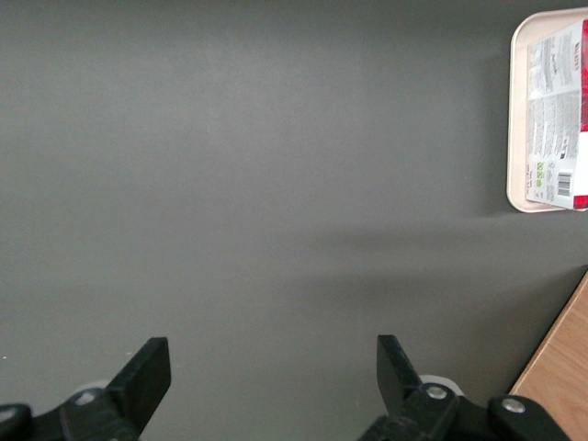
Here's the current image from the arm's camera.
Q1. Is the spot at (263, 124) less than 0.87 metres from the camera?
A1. Yep

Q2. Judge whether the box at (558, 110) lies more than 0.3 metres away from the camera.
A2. Yep

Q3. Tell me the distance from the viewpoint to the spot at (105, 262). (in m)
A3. 0.561 metres

